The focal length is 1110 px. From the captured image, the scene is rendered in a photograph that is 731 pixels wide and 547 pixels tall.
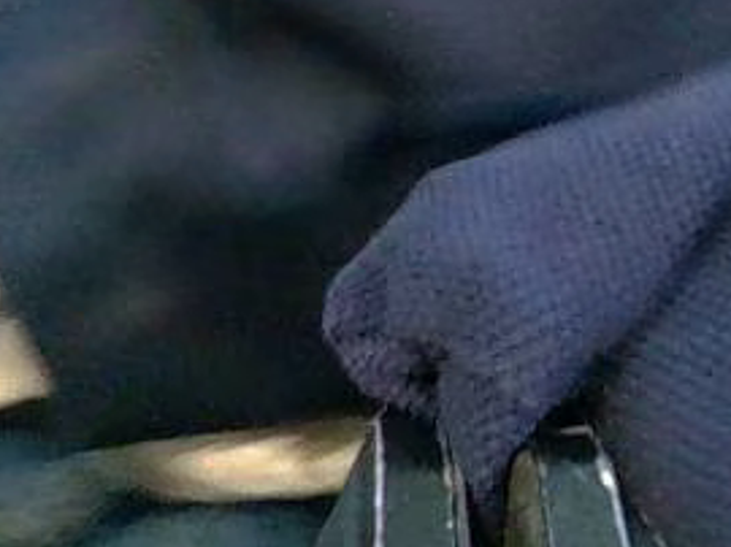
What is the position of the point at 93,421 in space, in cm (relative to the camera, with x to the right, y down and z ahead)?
(-4.9, 2.7, 20.1)

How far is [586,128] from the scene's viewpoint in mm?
96

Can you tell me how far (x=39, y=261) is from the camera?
198 mm

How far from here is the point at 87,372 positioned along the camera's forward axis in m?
0.197

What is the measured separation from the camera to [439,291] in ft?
0.281

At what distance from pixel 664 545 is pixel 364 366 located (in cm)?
2.8

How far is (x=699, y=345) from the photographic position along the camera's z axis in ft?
0.287

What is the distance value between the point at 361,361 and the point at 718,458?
0.029 m

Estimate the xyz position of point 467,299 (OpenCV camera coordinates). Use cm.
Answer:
(0.8, 0.2, 8.4)

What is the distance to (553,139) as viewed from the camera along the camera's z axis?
9.6 cm

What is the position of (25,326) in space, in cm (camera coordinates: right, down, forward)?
(-6.1, 1.0, 20.1)

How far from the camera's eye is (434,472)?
0.081 m

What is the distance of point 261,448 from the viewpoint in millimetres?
199

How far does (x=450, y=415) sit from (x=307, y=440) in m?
0.114

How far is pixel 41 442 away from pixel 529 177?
15.3 centimetres

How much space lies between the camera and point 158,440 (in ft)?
0.664
